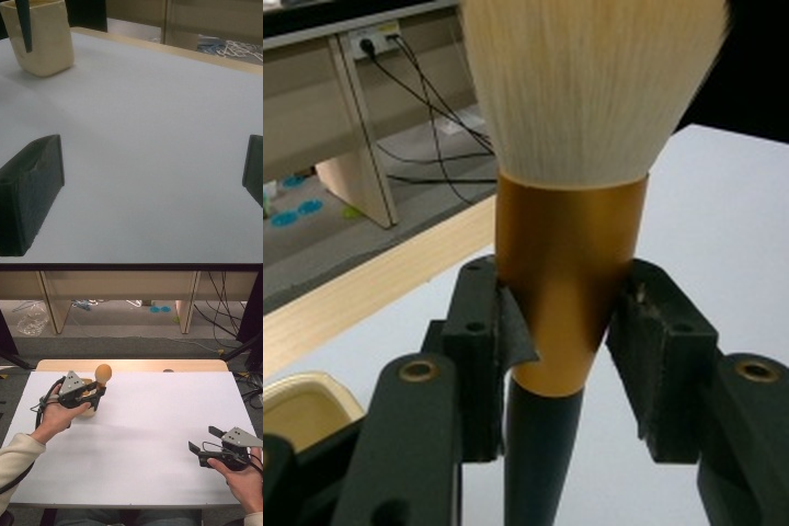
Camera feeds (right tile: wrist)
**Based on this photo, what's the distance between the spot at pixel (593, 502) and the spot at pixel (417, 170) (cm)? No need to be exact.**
distance from the spot at pixel (593, 502) to the spot at pixel (417, 170) is roughly 207 centimeters

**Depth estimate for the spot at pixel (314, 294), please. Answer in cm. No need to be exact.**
The camera is separated from the spot at pixel (314, 294) by 42 centimeters.

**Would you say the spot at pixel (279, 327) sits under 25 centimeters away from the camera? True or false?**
False.

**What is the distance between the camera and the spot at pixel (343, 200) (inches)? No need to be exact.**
The z-distance from the camera to the spot at pixel (343, 200) is 78 inches.

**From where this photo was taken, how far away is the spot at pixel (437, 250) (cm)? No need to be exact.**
The z-distance from the camera to the spot at pixel (437, 250) is 46 centimeters.

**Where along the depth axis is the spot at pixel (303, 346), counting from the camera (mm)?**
The estimated depth of the spot at pixel (303, 346) from the camera is 366 millimeters.

